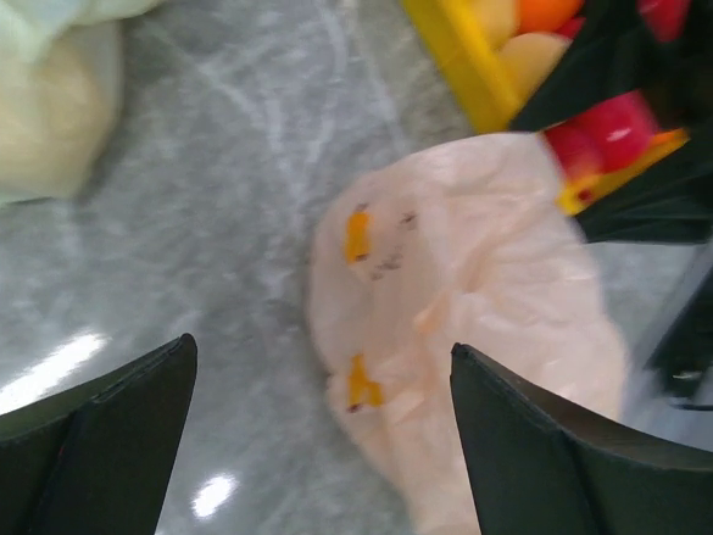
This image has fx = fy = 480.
Query: Laying a cloth over one half of the frame, right or left, which half leaves the part of the yellow tray at pixel (468, 61) uncovered?
A: right
B: left
Result: B
Query: Within the frame, could more equal-width items be lined up side by side to the left of the red fruit at pixel (619, 124) than to its right?
A: yes
B: no
Result: A
